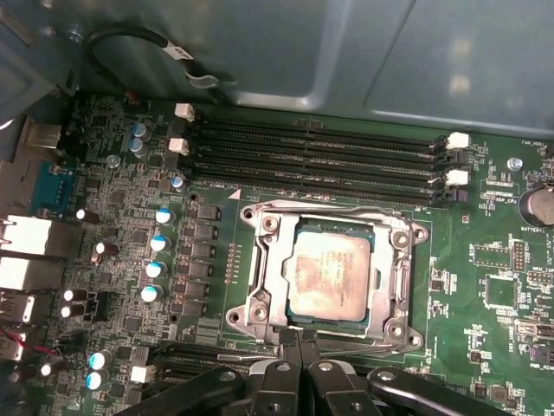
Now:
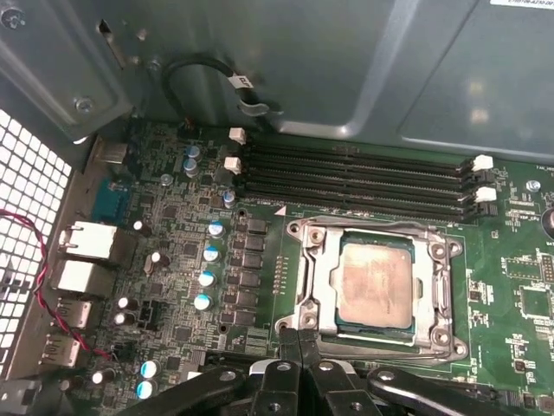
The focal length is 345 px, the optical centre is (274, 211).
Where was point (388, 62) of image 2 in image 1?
[340, 31]
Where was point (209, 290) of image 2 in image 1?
[160, 279]
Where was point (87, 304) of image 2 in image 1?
[31, 298]
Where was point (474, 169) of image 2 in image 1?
[448, 147]
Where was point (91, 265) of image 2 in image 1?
[27, 262]
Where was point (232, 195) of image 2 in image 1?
[181, 179]
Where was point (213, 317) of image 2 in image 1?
[163, 307]
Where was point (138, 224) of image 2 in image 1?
[81, 212]
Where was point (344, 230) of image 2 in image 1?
[300, 217]
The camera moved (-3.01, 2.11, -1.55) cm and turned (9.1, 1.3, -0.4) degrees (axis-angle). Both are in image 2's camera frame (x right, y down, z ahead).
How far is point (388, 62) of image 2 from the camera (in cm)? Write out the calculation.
In image 1: (340, 31)
Lens distortion: small
Corrected for the turn = (340, 31) rotated by (-9.1, -1.3, 0.4) degrees = (329, 97)
Parallax in x = 329 - 388 = -59 px
Pixels from centre = 329 - 274 = 55 px
Depth = (focal length * move right - pixels from centre * move ahead) / parallax = (345 * (-3.01) - 55 * (-1.55)) / (-59) = (-1038.45 - (-85.25)) / (-59) = -953.2 / (-59) = 16.2 cm
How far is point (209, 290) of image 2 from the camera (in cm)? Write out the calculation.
In image 1: (160, 279)
Lens distortion: small
Corrected for the turn = (160, 279) rotated by (-9.1, -1.3, 0.4) degrees = (145, 338)
Parallax in x = 145 - 209 = -64 px
Pixels from centre = 145 - 274 = -129 px
Depth = (focal length * move right - pixels from centre * move ahead) / parallax = (345 * (-3.01) - (-129) * (-1.55)) / (-64) = (-1038.45 - 199.95) / (-64) = -1238.4 / (-64) = 19.4 cm
